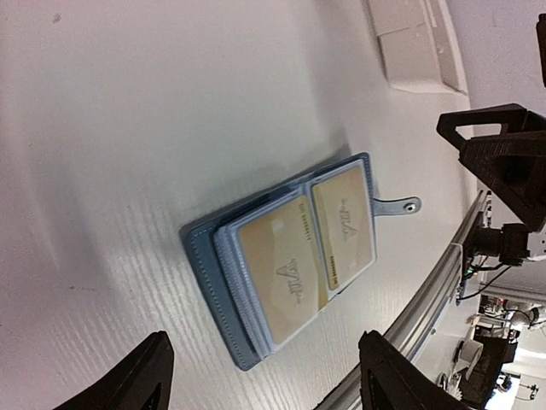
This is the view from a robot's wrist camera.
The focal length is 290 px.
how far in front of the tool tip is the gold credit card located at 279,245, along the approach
Measured along the approach axis, the fingertips are short of the gold credit card located at 279,245 by 0.082 m.
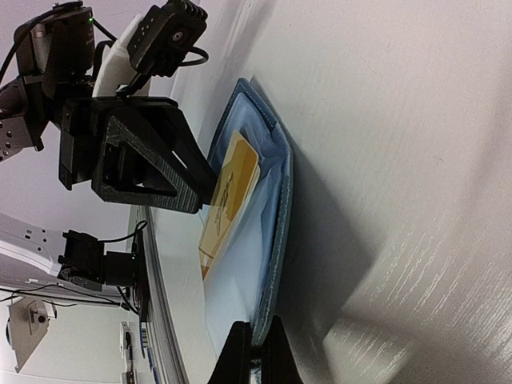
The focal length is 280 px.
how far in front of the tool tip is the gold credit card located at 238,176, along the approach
Measured along the approach axis, the fingertips are short of the gold credit card located at 238,176 by 0.062 m.
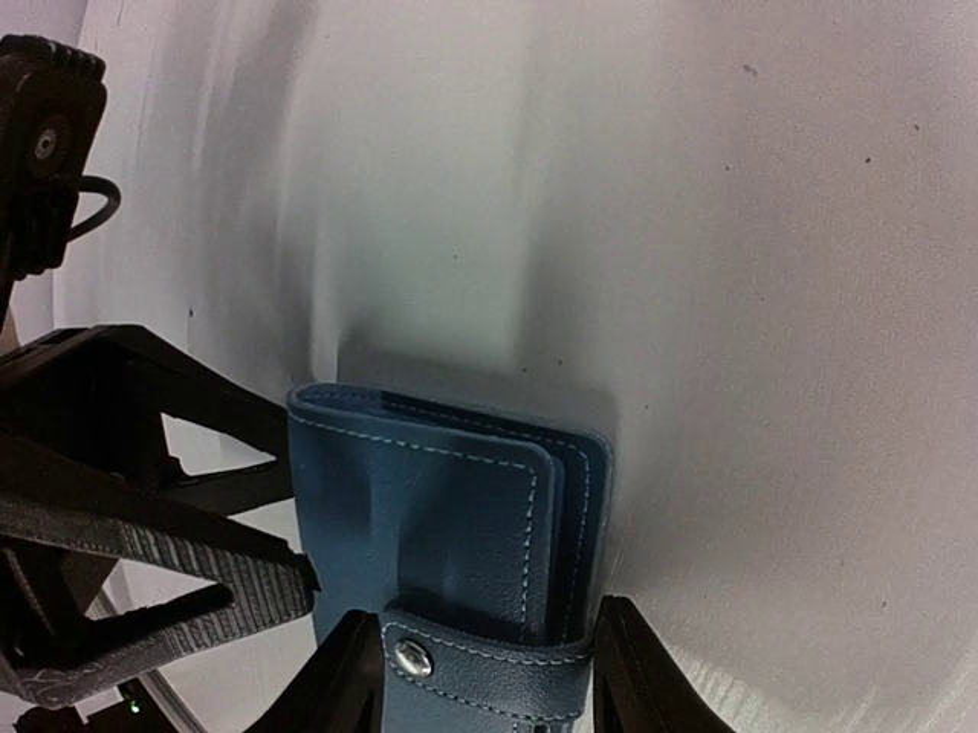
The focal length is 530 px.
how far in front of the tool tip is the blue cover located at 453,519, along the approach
Measured along the approach axis, the fingertips are short of the blue cover located at 453,519 by 0.010 m.
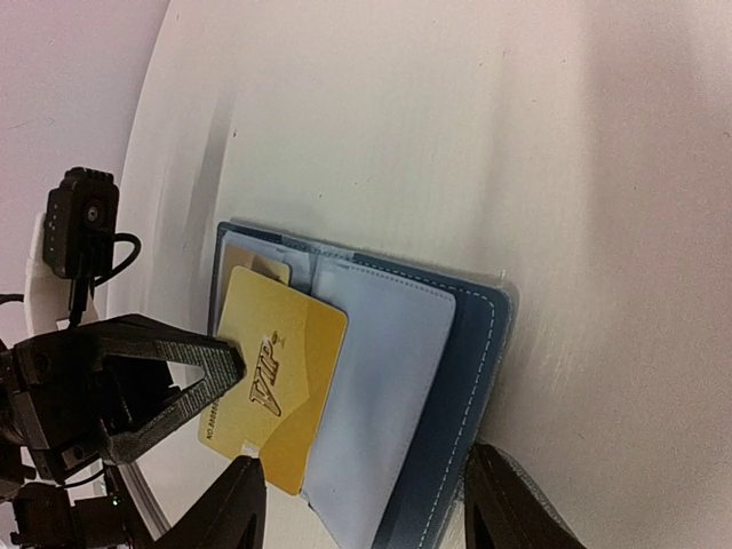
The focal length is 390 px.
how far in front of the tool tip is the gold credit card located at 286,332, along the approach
Measured along the approach axis, the fingertips are short of the gold credit card located at 286,332 by 0.056 m.
